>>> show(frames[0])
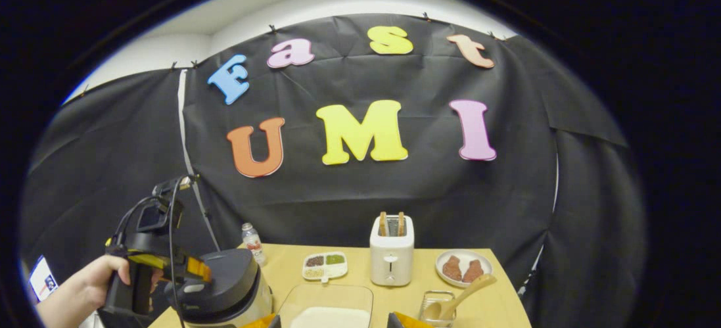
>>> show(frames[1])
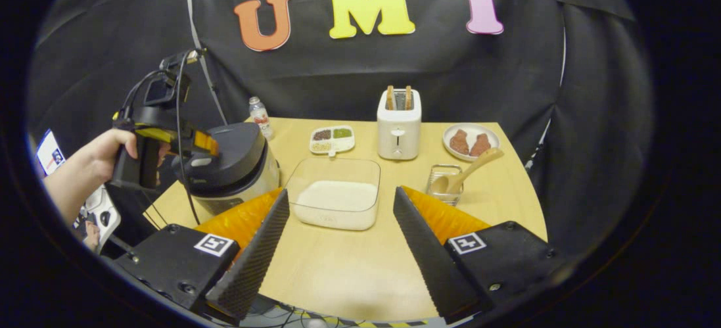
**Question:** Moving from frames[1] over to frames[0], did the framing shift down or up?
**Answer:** up

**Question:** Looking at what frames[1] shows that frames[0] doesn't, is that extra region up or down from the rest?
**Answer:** down

